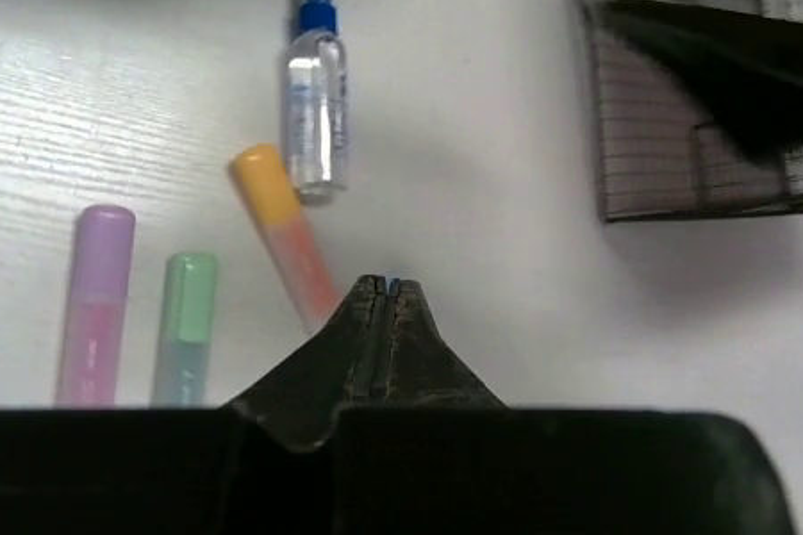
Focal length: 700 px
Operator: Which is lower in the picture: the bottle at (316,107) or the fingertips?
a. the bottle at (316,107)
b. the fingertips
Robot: b
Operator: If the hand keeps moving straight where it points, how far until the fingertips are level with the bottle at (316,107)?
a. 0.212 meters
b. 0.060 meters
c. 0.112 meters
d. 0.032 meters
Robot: a
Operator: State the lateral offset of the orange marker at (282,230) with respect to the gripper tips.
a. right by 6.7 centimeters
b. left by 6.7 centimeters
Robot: b
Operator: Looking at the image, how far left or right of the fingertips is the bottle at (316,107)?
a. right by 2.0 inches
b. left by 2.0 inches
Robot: b
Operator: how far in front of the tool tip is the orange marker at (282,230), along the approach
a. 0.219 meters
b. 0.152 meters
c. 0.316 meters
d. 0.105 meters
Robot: b
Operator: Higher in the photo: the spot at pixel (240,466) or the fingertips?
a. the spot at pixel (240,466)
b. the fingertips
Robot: b
